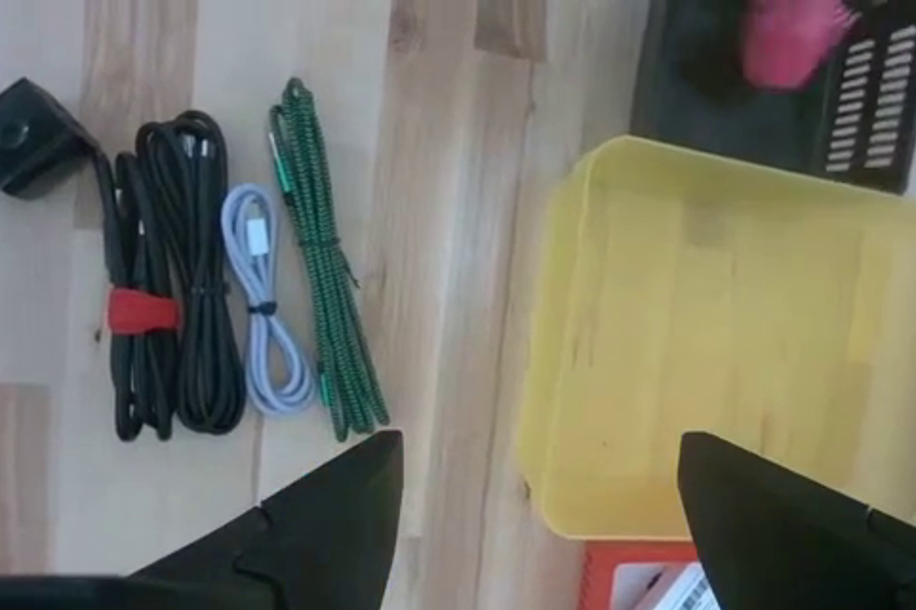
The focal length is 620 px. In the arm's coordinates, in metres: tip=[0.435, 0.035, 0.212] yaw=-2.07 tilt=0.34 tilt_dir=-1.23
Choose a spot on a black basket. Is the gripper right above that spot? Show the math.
Black basket: at (701, 111)
Where the gripper would land: (406, 336)
Gap right in the image ~ 0.170 m
Gap up in the image ~ 0.127 m
Image right, in the arm's axes = (cos(yaw), sin(yaw)) = (cos(-2.07), sin(-2.07)) = (-0.479, -0.878)
Image up, in the arm's axes = (-sin(yaw), cos(yaw)) = (0.878, -0.479)
Move = gap right * image right + gap up * image up = 0.170 * (-0.479, -0.878) + 0.127 * (0.878, -0.479) = (0.030, -0.210) m
New position = tip + move = (0.435, 0.035) + (0.030, -0.210) = (0.465, -0.175) m
Distance to move = sqrt(0.030**2 + (-0.210)**2) = 0.212 m
Lined up (within 0.02 m)? 0.212 >= 0.02, so no
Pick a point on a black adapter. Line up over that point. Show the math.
Black adapter: at (23, 143)
Where the gripper would land: (406, 336)
Gap right in the image ~ -0.158 m
Gap up in the image ~ 0.083 m
Image right, in the arm's axes = (cos(yaw), sin(yaw)) = (cos(-2.07), sin(-2.07)) = (-0.479, -0.878)
Image up, in the arm's axes = (-sin(yaw), cos(yaw)) = (0.878, -0.479)
Move = gap right * image right + gap up * image up = -0.158 * (-0.479, -0.878) + 0.083 * (0.878, -0.479) = (0.149, 0.099) m
New position = tip + move = (0.435, 0.035) + (0.149, 0.099) = (0.584, 0.134) m
Distance to move = sqrt(0.149**2 + 0.099**2) = 0.179 m
Lined up before the move (within 0.02 m)? 0.179 >= 0.02, so no
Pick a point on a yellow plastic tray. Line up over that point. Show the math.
Yellow plastic tray: at (770, 305)
Where the gripper would land: (406, 336)
Gap right in the image ~ 0.224 m
Gap up in the image ~ 0.015 m
Image right, in the arm's axes = (cos(yaw), sin(yaw)) = (cos(-2.07), sin(-2.07)) = (-0.479, -0.878)
Image up, in the arm's axes = (-sin(yaw), cos(yaw)) = (0.878, -0.479)
Move = gap right * image right + gap up * image up = 0.224 * (-0.479, -0.878) + 0.015 * (0.878, -0.479) = (-0.094, -0.204) m
New position = tip + move = (0.435, 0.035) + (-0.094, -0.204) = (0.341, -0.169) m
Distance to move = sqrt((-0.094)**2 + (-0.204)**2) = 0.225 m
Lined up before the move (within 0.02 m)? 0.225 >= 0.02, so no
